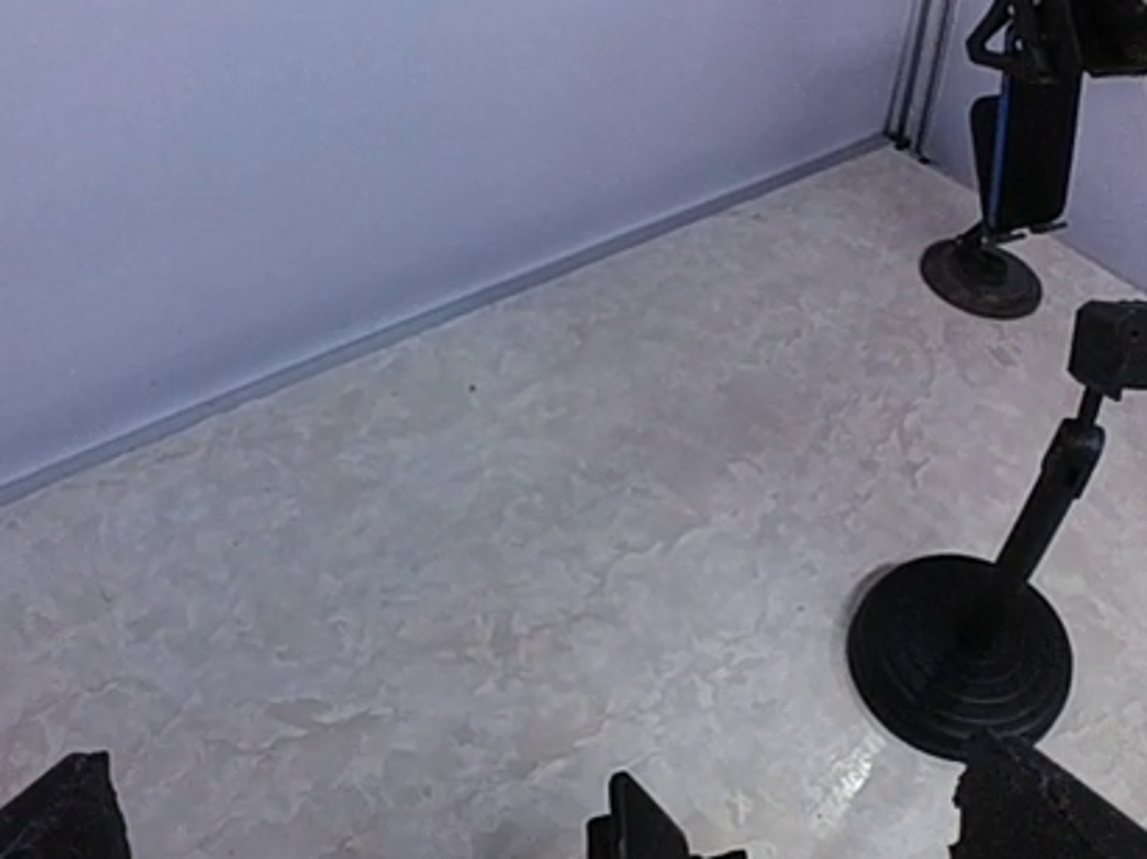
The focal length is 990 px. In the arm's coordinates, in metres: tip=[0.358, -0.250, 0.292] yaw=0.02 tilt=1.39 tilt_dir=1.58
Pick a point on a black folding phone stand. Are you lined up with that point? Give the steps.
Black folding phone stand: pixel (958, 645)
Spot straight below the gripper: below the picture
Error right in the picture ≈ 0.204 m
Error up in the picture ≈ 0.194 m
Picture right, in the arm's axes = (cos(yaw), sin(yaw)) = (cos(0.02), sin(0.02)) = (1.000, 0.020)
Picture up, in the arm's axes = (-sin(yaw), cos(yaw)) = (-0.020, 1.000)
Move = error right × picture right + error up × picture up = 0.204 × (1.000, 0.020) + 0.194 × (-0.020, 1.000) = (0.200, 0.198) m
Target = tip + move = (0.358, -0.250) + (0.200, 0.198) = (0.558, -0.052) m
Distance to move = √(0.200² + 0.198²) = 0.281 m
Lined up (within 0.02 m)? 0.281 ≥ 0.02, so no
